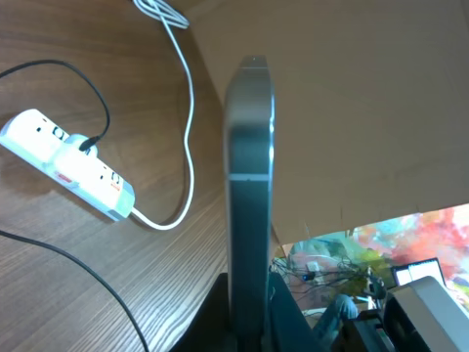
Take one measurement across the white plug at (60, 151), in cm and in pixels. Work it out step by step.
True span ~ 20.4 cm
Edge pixels: (12, 119), (134, 201)
Span in pixels = sqrt((134 - 12)**2 + (201 - 119)**2) = 147 px
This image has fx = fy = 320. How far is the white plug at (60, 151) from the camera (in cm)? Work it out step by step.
Distance = focal length * true span / span in pixels = 320 * 20.4 / 147 = 44.4 cm
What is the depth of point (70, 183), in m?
0.421
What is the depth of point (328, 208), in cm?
95.5
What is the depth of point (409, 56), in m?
0.782
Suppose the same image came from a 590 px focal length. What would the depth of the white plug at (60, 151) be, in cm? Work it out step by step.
Distance = focal length * true span / span in pixels = 590 * 20.4 / 147 = 81.9 cm
